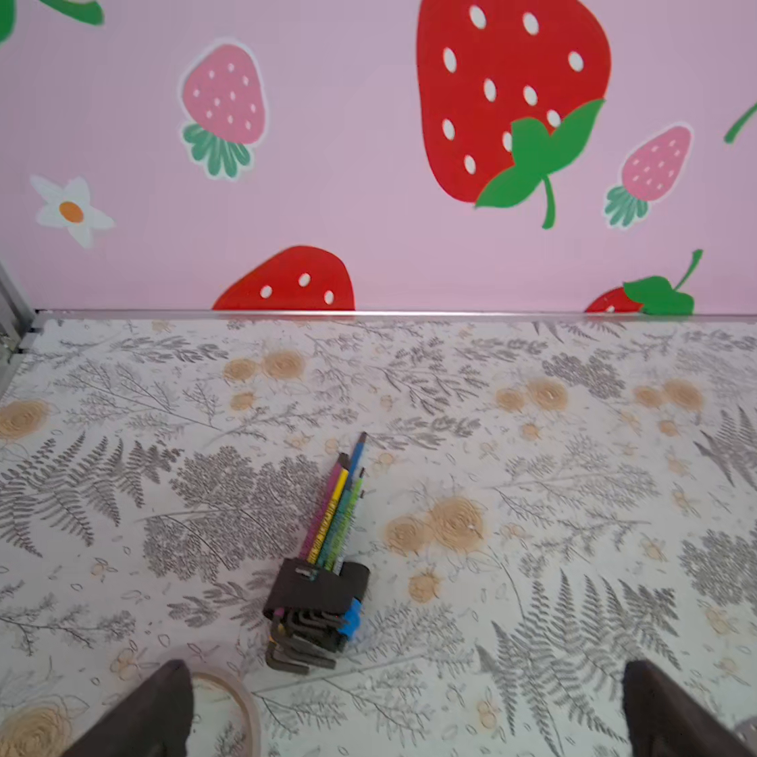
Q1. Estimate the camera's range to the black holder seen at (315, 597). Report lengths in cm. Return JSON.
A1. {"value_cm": 28.0}

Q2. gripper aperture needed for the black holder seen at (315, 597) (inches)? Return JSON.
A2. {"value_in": 2.3}

